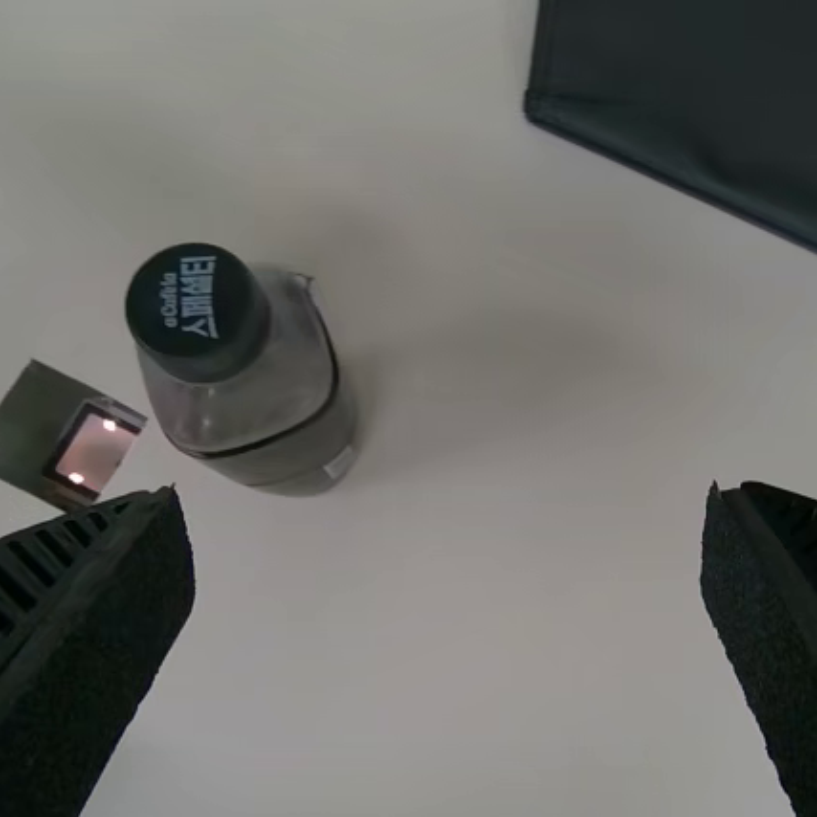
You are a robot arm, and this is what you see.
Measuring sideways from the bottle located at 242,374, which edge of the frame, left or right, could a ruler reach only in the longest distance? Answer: Right.
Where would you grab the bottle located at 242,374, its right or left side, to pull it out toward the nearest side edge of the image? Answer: Left.
